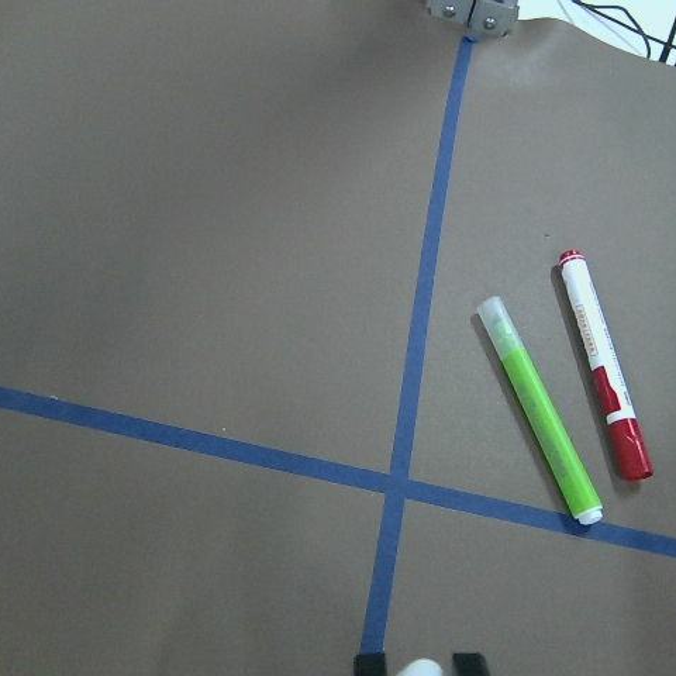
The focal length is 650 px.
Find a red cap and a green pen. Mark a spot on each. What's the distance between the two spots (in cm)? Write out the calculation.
Red cap: at (634, 464), depth ~ 34.4 cm
Green pen: at (568, 471), depth ~ 33.6 cm
Gap in the image plane ~ 3.7 cm
Depth gap = 34.4 - 33.6 = 0.8 cm
Straight-line distance = sqrt(gap in the image plane**2 + depth gap**2) = sqrt(3.7**2 + 0.8**2) = 3.8 cm
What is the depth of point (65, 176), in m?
0.377
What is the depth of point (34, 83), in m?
0.406
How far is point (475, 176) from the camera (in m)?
0.433
